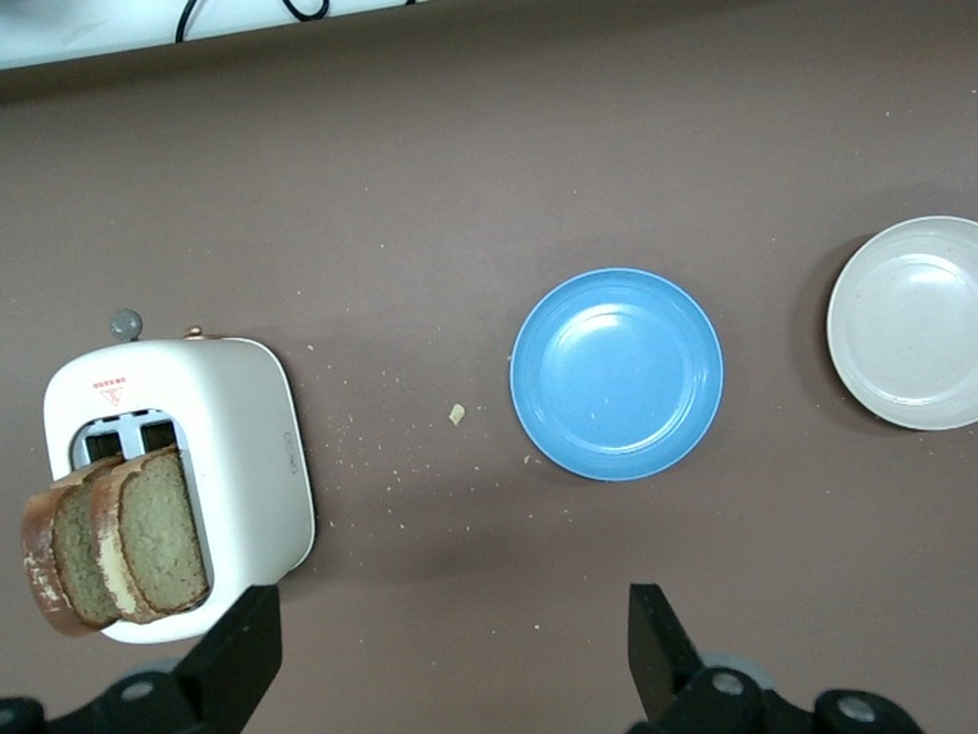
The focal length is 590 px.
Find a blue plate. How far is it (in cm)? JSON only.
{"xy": [616, 370], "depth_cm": 56.8}
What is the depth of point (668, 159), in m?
0.57
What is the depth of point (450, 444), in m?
0.58
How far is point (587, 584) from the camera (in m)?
0.58
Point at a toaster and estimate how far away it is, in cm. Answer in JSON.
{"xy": [208, 396], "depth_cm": 43.2}
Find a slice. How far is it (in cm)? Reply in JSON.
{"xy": [147, 546], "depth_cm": 38.2}
